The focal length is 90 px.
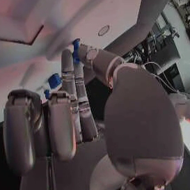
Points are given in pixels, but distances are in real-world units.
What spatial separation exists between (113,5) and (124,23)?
0.08m

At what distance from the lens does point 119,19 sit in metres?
0.14

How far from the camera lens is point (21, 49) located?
7.1 cm

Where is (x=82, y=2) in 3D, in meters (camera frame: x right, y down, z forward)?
(-0.013, -0.071, 0.072)

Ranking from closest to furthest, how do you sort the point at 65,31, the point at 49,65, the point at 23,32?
the point at 23,32 < the point at 65,31 < the point at 49,65

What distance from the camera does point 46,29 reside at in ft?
0.24

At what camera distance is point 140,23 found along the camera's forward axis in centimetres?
22.3

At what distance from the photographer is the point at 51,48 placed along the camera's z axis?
104 millimetres

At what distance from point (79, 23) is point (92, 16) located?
0.061 feet

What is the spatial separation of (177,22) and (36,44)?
2.87m

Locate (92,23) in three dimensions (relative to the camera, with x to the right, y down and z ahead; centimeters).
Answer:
(-0.3, -7.7, 11.2)

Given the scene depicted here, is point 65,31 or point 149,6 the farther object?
point 149,6

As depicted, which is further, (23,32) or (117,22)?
(117,22)

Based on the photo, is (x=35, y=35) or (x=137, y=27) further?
(x=137, y=27)

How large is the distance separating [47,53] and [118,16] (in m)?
0.12

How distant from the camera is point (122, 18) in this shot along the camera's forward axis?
0.14 m

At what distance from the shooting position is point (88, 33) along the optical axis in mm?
125

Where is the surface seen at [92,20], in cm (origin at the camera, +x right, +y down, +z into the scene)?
(-0.4, -7.6, 10.5)

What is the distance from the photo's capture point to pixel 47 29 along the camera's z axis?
0.243 feet

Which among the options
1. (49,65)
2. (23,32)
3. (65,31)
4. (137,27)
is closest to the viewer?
(23,32)

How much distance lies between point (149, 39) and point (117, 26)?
1289mm

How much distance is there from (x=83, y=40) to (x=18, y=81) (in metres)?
0.11

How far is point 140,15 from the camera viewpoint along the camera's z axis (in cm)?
17.7
